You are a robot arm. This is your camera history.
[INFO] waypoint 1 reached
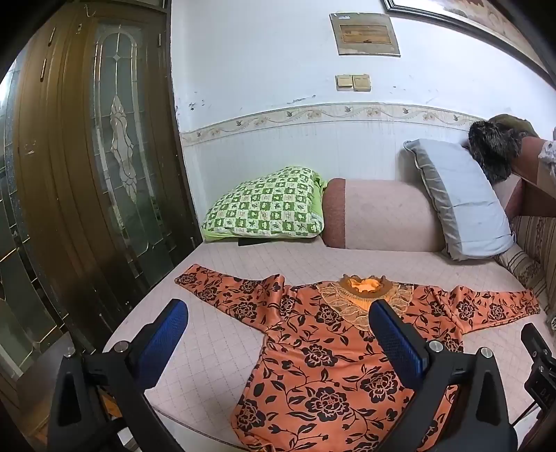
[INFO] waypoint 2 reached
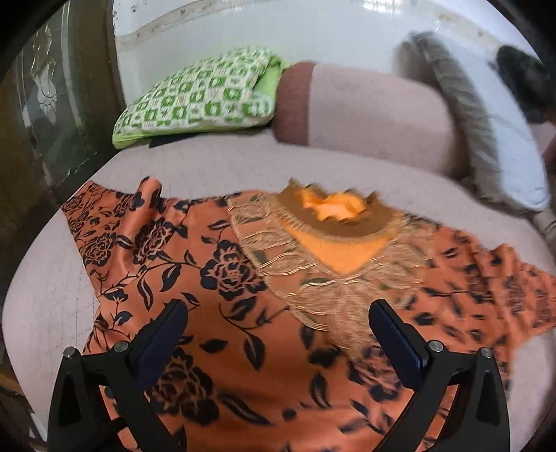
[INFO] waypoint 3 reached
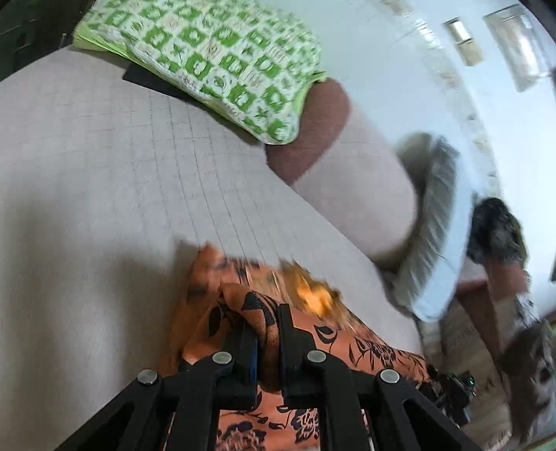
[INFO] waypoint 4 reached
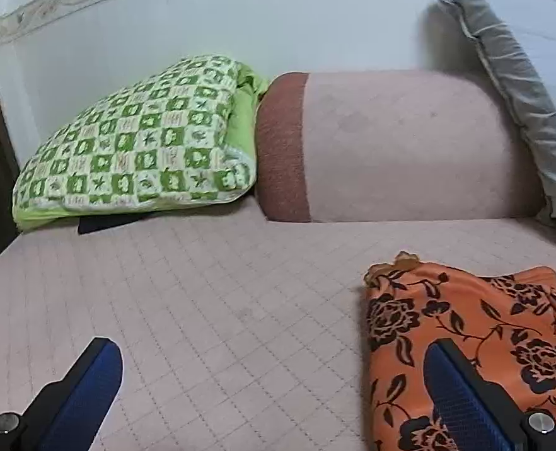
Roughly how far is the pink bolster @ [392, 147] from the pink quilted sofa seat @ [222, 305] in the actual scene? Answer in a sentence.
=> My estimate is 37.5 centimeters.
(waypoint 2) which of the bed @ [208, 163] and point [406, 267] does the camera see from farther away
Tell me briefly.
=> The bed @ [208, 163], I'd say.
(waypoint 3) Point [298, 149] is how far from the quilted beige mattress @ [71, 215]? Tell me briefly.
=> ~44.6 centimeters
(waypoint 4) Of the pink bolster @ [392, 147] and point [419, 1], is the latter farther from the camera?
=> Yes.
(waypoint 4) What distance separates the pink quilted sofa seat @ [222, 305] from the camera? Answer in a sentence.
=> It's roughly 46.1 centimeters from the lens.
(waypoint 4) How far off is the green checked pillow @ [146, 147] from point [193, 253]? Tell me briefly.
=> Roughly 20.2 centimeters in a straight line.
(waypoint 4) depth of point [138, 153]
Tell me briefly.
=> Looks like 61.5 centimeters.
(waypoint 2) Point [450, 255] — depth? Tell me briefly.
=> 15.5 centimeters or so.
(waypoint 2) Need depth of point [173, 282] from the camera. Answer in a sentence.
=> The depth is 16.6 centimeters.
